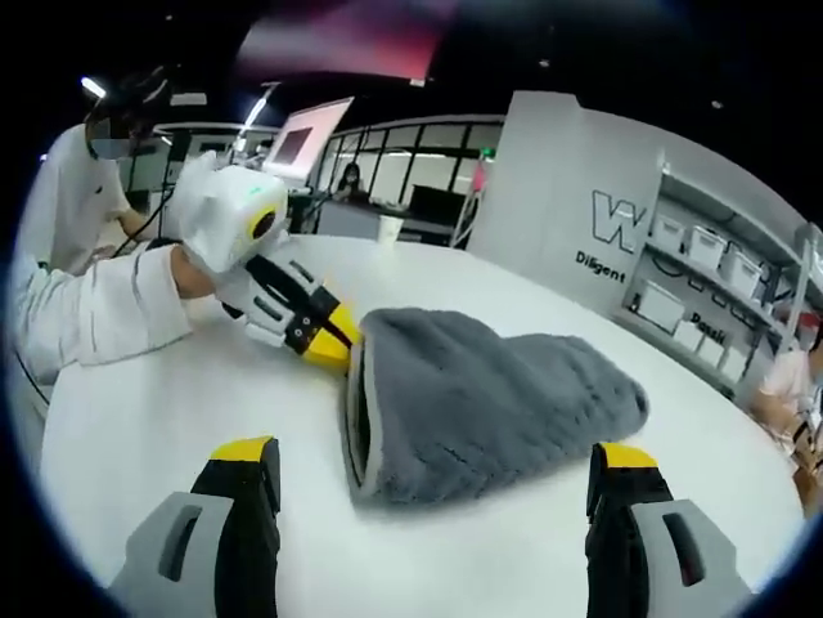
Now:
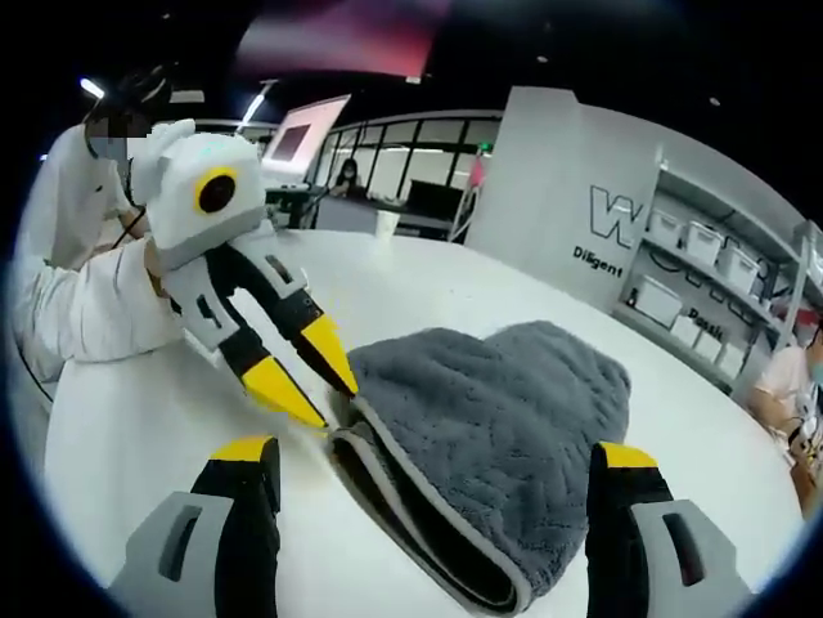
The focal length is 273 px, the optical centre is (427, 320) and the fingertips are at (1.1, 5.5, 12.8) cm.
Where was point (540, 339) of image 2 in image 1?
[546, 347]
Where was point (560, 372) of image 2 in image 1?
[563, 374]
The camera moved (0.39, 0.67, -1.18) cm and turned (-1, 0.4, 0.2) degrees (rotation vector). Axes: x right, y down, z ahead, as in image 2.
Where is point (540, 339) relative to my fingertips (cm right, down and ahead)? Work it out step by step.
Same point in image 1: (546, 347)
Lens distortion: small
Corrected for the turn = (546, 347) rotated by (1, -0.4, -0.2) degrees = (544, 342)
Shift in x = 544 - 540 = 4 px, too small to triangulate
Depth by eye ≈ 33.2 cm
Right of the camera ≈ 14.7 cm
Down from the camera ≈ 2.4 cm
Offset = (right, down, depth) - fingertips = (14.7, 2.4, 33.2) - (1.1, 5.5, 12.8) = (13.6, -3.1, 20.4) cm
Between the fingers? no
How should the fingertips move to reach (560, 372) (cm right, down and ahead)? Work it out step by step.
Same point in image 1: (563, 374)
Lens distortion: small
Corrected for the turn = (563, 374) rotated by (1, -0.4, -0.2) degrees = (560, 368)
Shift in y = 368 - 372 = -4 px, too small to triangulate
Depth by eye ≈ 26.1 cm
Right of the camera ≈ 14.0 cm
Down from the camera ≈ 5.5 cm
Offset = (right, down, depth) - fingertips = (14.0, 5.5, 26.1) - (1.1, 5.5, 12.8) = (12.9, 0.0, 13.3) cm
Between the fingers? no
